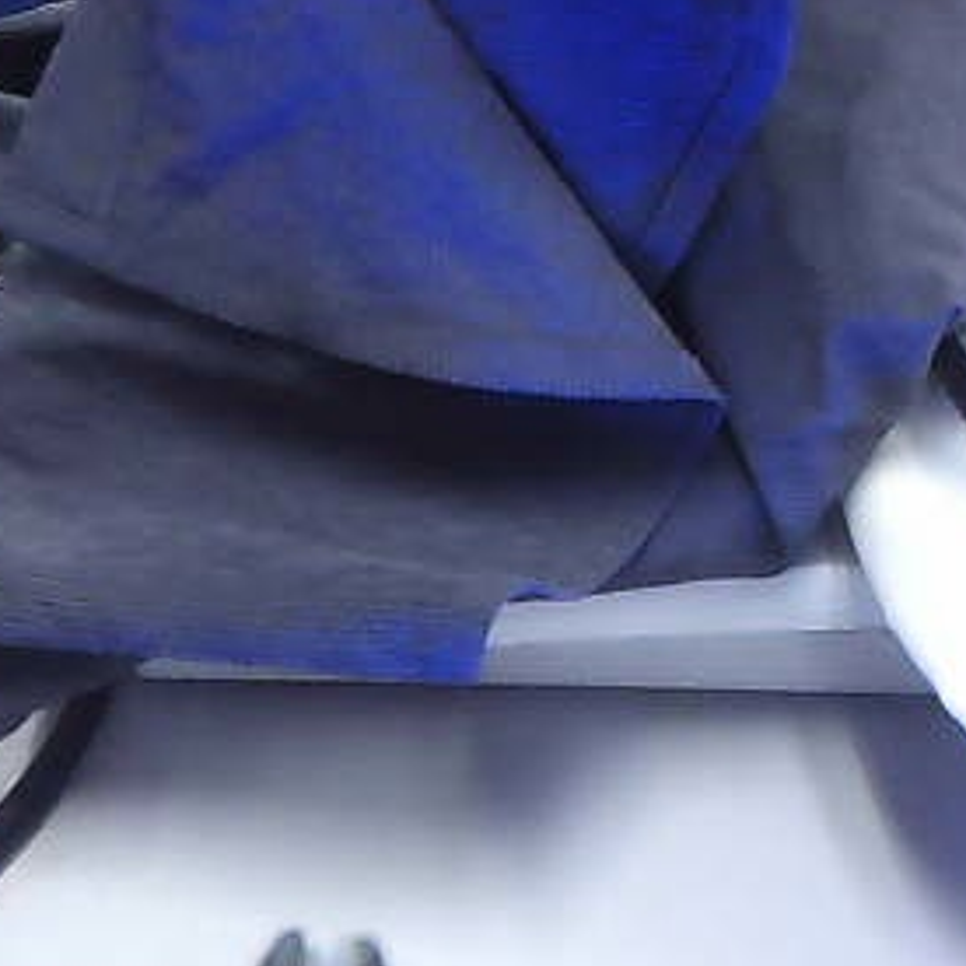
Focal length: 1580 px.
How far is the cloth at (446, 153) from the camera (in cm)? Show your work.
Physical size ≈ 16.7 cm
Opposite edges: (74, 12), (935, 338)
Size in pixels = √((935 − 74)² + (338 − 12)²) = 921 px
Depth = focal length × physical size / size in pixels = 1580 × 16.7 / 921 = 28.6 cm
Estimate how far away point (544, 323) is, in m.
0.28
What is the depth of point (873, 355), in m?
0.28
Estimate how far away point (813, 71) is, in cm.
30.6
